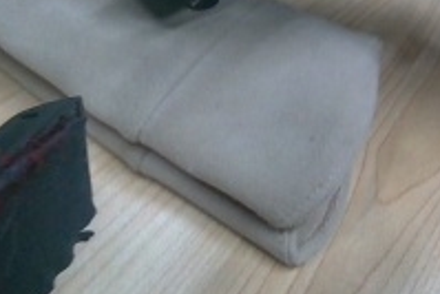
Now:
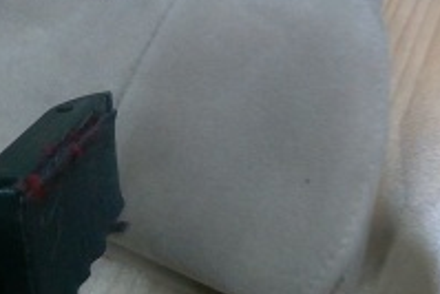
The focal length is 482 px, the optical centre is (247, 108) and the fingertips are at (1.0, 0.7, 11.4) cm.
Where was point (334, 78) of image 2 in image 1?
[340, 81]
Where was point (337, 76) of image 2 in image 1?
[341, 80]
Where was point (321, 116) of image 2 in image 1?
[327, 100]
